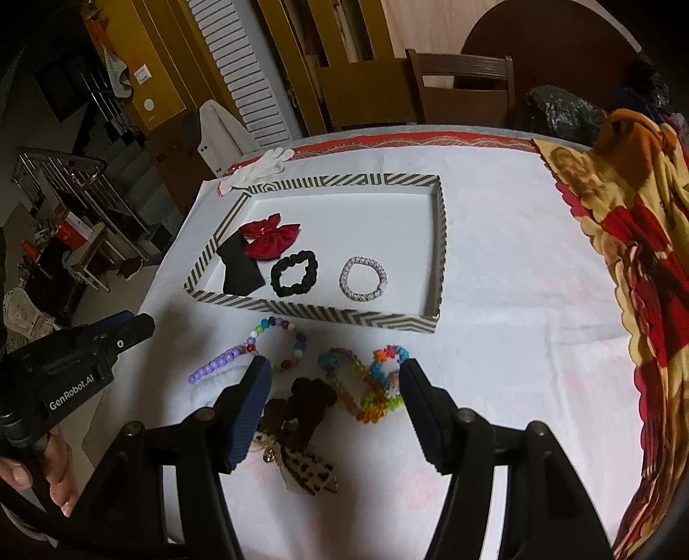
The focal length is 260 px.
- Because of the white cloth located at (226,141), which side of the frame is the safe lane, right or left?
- right
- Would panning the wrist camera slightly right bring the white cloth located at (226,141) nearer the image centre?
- no
